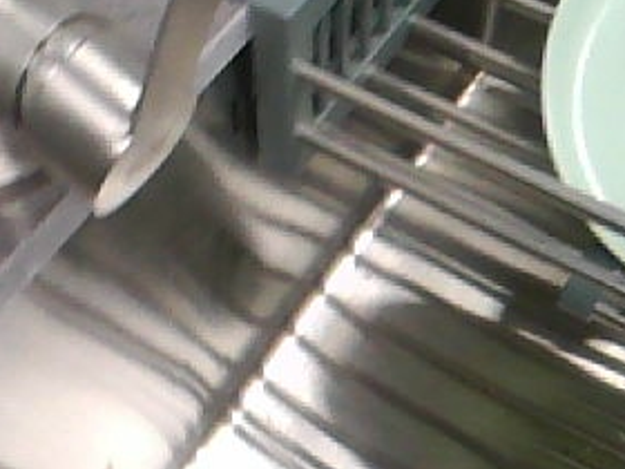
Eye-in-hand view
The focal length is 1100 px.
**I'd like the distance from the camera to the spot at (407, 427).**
Around 0.462 m

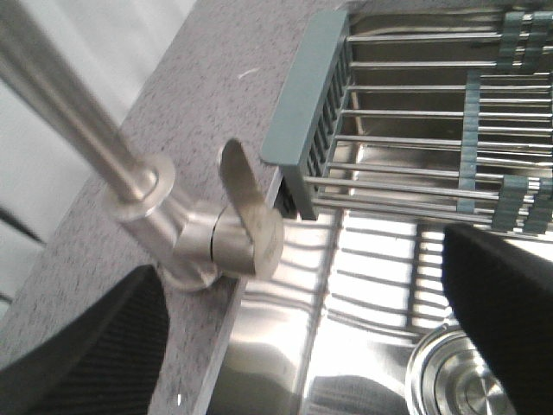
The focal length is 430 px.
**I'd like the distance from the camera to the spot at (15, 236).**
Around 0.310 m

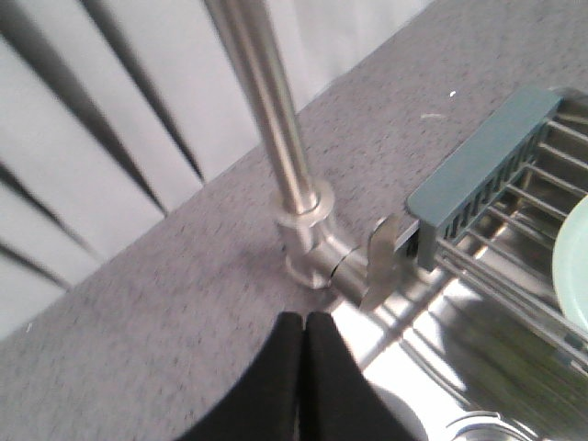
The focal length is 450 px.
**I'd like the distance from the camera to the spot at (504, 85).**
Around 0.412 m

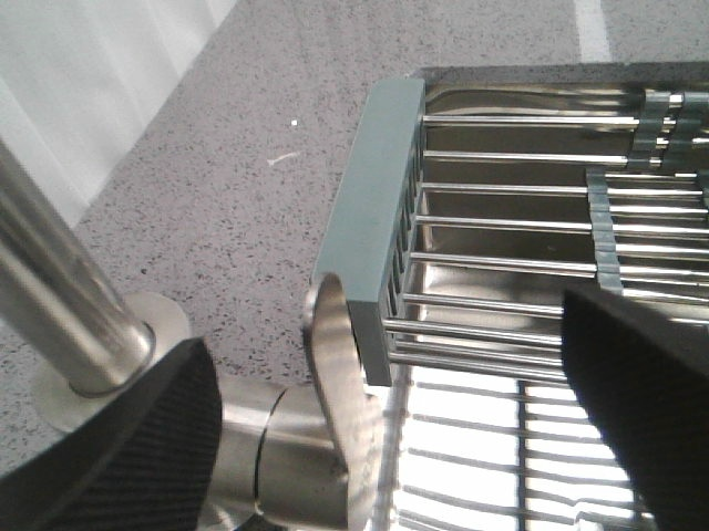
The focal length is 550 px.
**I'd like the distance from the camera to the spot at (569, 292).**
Around 0.112 m

